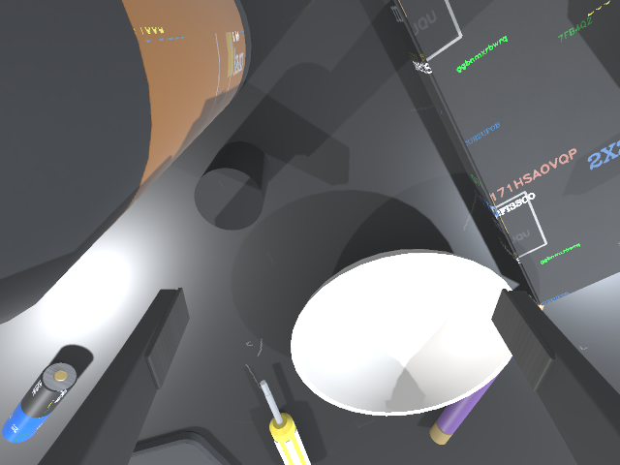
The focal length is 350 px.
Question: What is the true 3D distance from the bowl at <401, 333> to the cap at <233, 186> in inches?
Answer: 5.1 inches

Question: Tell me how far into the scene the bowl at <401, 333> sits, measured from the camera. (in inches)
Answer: 7.7 inches

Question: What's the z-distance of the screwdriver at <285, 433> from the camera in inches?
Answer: 8.8 inches

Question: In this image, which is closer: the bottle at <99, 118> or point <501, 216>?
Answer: The bottle at <99, 118>

